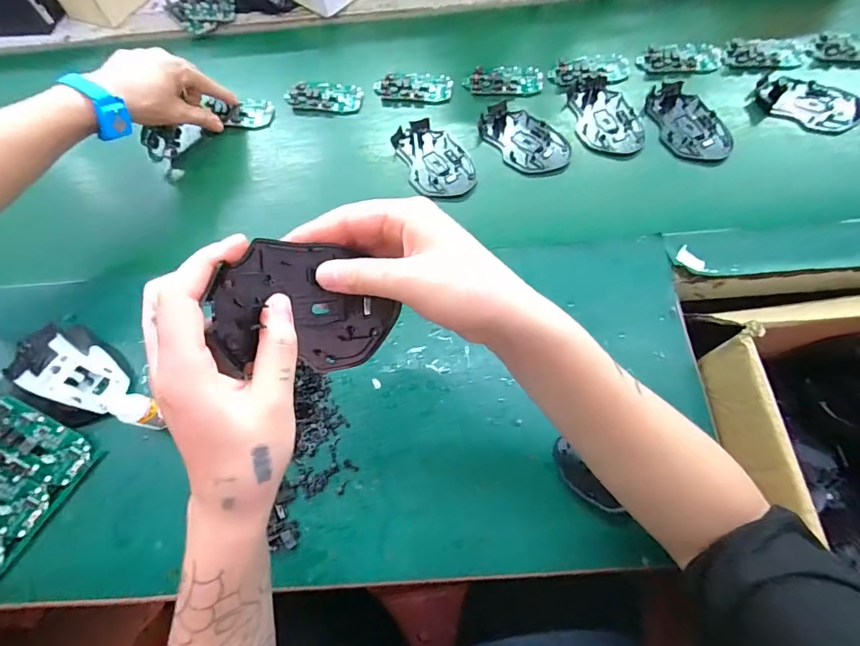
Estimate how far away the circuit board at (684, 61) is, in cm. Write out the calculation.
Edge pixels: (635, 60), (722, 58)
Real size ≈ 11.0 cm
Size in pixels = √((722 − 635)² + (60 − 58)²) = 87 px
Focal length ≈ 450 px
Depth = focal length × real size ÷ size in pixels = 450 × 11.0 ÷ 87 = 56.9 cm
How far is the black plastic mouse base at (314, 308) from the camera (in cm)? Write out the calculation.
Edge pixels: (201, 307), (402, 307)
Real size ≈ 11.8 cm
Size in pixels = 402 − 201 = 201 px
Depth = focal length × real size ÷ size in pixels = 450 × 11.8 ÷ 201 = 26.4 cm
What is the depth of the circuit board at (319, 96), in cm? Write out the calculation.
Edge pixels: (284, 94), (362, 101)
Real size ≈ 10.1 cm
Size in pixels = √((362 − 284)² + (101 − 94)²) = 78 px
Depth = focal length × real size ÷ size in pixels = 450 × 10.1 ÷ 78 = 58.3 cm
